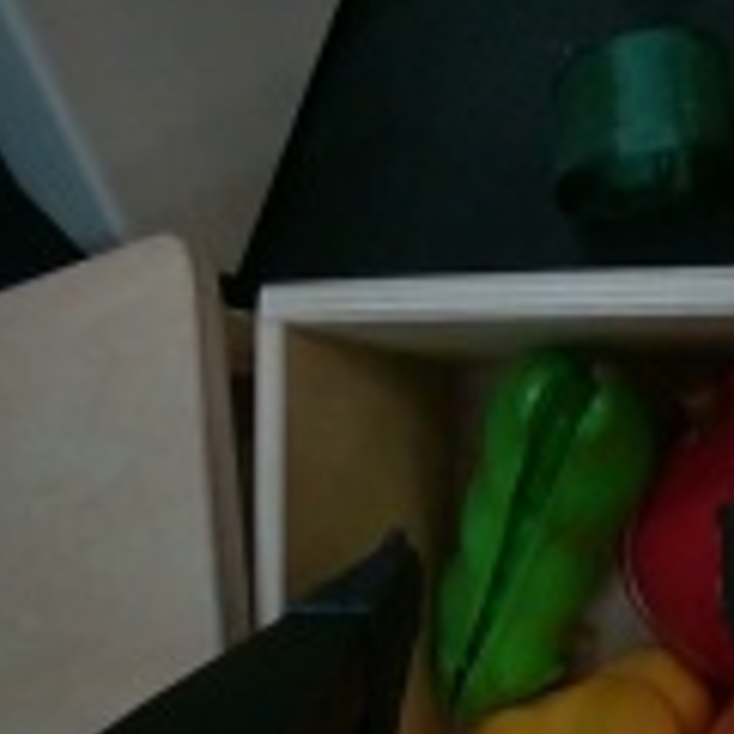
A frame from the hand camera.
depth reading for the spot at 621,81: 0.210 metres
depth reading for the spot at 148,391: 0.178 metres
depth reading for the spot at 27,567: 0.189 metres
